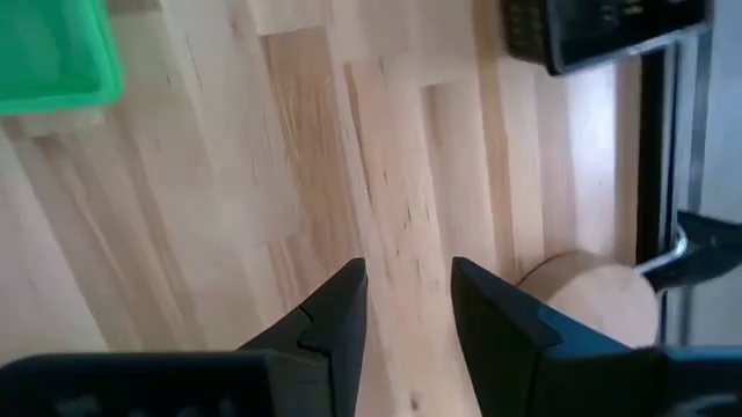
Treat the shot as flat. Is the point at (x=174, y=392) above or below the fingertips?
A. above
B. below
B

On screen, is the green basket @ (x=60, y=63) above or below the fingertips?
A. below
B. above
B

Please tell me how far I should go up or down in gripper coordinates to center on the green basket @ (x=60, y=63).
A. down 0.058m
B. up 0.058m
B

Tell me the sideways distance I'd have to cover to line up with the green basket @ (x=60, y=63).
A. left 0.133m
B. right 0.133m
A

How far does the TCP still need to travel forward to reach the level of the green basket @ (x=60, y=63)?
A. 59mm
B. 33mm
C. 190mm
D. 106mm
A

